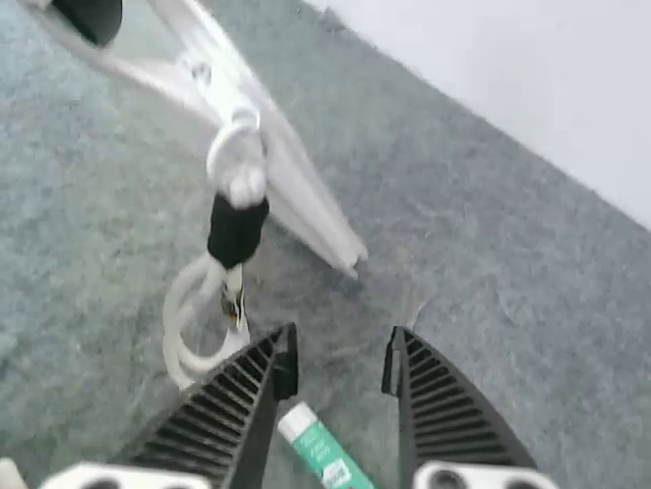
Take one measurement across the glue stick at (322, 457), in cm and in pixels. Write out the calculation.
Actual span ~ 2.0 cm
Edge pixels: (309, 468), (339, 443)
Span in pixels = sqrt((339 - 309)**2 + (468 - 443)**2) = 39 px
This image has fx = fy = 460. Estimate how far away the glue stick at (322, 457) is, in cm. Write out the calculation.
Distance from the camera = focal length * actual span / span in pixels = 460 * 2.0 / 39 = 23.6 cm
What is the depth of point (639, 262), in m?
0.36
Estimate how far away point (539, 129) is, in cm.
39.4
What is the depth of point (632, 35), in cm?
31.4
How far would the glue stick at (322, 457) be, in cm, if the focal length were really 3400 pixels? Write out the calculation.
Distance from the camera = focal length * actual span / span in pixels = 3400 * 2.0 / 39 = 174.4 cm
